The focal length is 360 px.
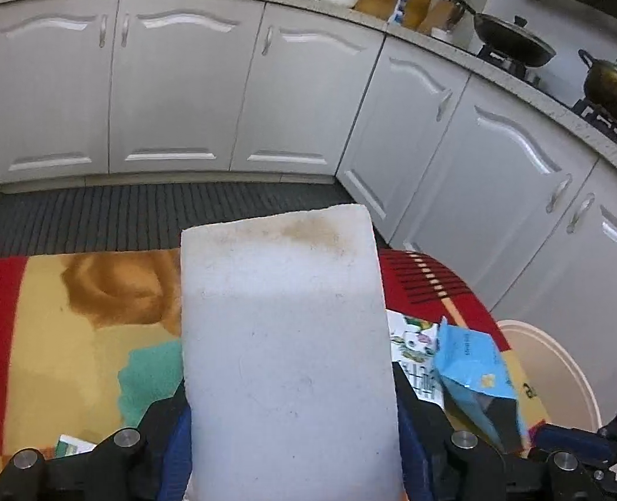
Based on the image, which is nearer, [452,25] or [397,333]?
[397,333]

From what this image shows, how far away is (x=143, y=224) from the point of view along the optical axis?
107.9 cm

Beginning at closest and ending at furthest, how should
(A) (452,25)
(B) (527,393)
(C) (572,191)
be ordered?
(B) (527,393) < (C) (572,191) < (A) (452,25)

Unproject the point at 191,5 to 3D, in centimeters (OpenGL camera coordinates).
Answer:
(-34.0, 75.4, -88.1)

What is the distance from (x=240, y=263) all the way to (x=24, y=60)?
1220mm

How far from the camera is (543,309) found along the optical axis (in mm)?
729

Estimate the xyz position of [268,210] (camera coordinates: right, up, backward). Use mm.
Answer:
(-144, 145, -1312)

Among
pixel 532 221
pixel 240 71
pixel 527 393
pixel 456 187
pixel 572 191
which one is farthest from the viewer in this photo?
pixel 240 71

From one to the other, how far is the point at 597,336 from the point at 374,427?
804 millimetres

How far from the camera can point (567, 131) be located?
2.095 feet

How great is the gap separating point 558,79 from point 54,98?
181.6 cm

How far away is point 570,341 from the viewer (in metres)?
0.656

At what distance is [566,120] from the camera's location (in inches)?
24.22

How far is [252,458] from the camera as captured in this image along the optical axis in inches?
3.31

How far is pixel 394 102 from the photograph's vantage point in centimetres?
117.9

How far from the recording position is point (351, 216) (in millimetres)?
107

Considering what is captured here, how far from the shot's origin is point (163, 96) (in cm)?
105.9

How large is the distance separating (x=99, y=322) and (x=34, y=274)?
8.4cm

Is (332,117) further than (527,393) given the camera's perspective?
Yes

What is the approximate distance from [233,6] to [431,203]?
870 mm

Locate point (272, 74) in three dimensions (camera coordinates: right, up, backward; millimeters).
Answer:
(-119, 608, -1149)

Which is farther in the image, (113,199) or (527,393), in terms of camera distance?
(113,199)

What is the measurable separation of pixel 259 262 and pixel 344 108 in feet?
4.496
